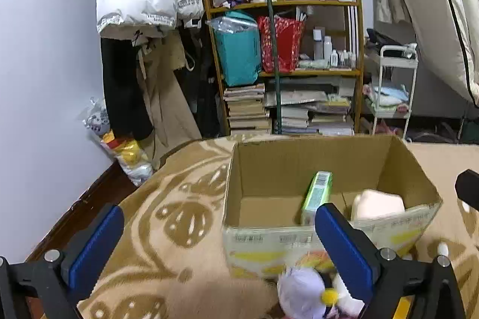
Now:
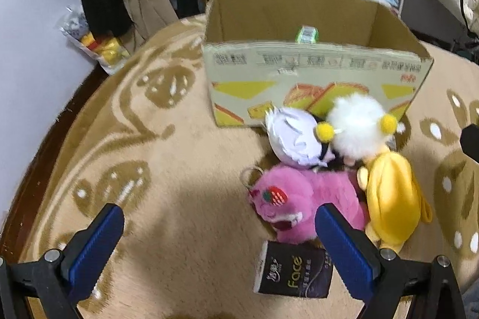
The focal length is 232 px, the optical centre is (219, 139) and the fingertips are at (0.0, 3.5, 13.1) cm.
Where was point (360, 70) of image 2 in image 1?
[369, 233]
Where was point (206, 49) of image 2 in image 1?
[226, 231]
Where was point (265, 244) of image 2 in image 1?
out of view
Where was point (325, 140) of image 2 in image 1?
[329, 303]
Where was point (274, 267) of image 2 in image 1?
out of view
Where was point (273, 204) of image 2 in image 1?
out of view
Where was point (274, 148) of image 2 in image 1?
[283, 307]
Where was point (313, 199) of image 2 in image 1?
out of view
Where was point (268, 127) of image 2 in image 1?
[279, 288]
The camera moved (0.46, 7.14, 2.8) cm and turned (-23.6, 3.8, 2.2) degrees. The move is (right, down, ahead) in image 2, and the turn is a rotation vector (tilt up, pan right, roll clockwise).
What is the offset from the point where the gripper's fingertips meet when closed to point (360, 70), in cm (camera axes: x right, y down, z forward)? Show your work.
Match in image 1: (369, 233)
Lens distortion: too large to triangulate
Depth ≈ 18.0 cm
Right of the camera ≈ 13.2 cm
Down from the camera ≈ -6.4 cm
From the fingertips = (right, down, depth) − fingertips = (13.2, -6.4, 18.0) − (0.0, 3.5, 13.1) = (13.2, -9.9, 4.9) cm
Would the fingertips close on that exact spot? no
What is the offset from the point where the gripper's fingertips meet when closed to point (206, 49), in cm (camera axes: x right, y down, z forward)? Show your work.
Match in image 1: (226, 231)
Lens distortion: too large to triangulate
Depth ≈ 18.1 cm
Right of the camera ≈ -1.1 cm
Down from the camera ≈ -7.4 cm
From the fingertips = (right, down, depth) − fingertips = (-1.1, -7.4, 18.1) − (0.0, 3.5, 13.1) = (-1.1, -10.9, 5.0) cm
Would the fingertips close on that exact spot? no
